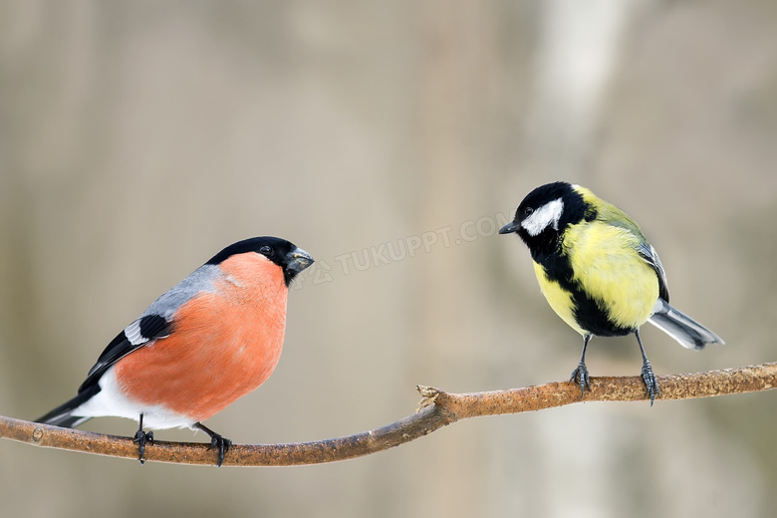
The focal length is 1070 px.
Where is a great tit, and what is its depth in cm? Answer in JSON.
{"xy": [599, 273], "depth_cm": 47.4}
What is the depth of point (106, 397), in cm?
44.6
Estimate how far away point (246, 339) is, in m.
0.437
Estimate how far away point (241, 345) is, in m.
0.436
